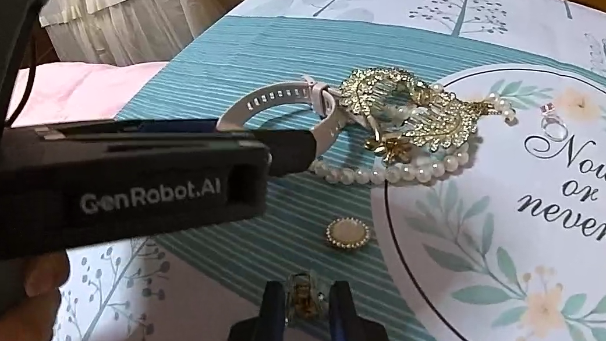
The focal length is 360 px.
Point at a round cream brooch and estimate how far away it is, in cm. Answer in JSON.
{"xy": [348, 233], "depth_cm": 15.2}
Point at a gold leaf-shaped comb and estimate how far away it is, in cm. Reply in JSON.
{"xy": [444, 126], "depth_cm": 17.2}
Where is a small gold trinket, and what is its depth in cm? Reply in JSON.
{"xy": [304, 299], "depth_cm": 13.4}
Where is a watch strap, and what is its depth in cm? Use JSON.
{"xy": [258, 101], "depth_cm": 20.2}
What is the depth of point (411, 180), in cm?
16.5
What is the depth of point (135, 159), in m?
0.068
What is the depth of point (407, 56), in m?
0.226
